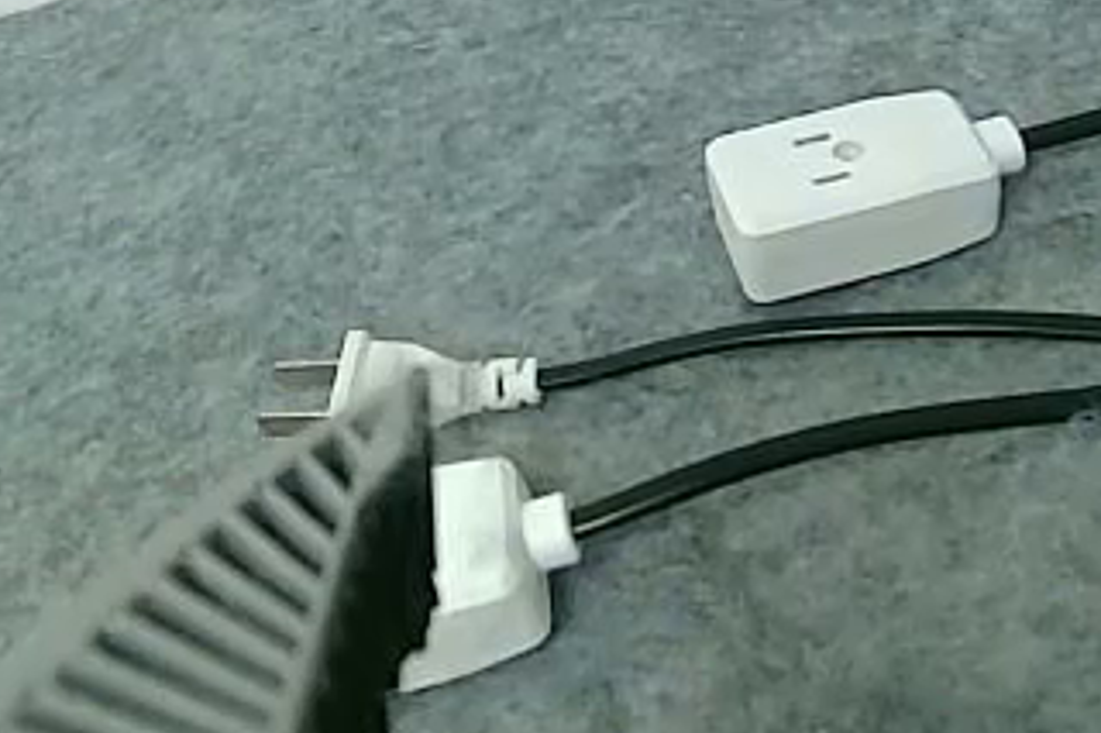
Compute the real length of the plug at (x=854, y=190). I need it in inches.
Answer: 2.3 inches
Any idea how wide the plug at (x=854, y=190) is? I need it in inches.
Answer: 1.3 inches
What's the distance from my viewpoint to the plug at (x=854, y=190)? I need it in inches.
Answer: 10.8 inches
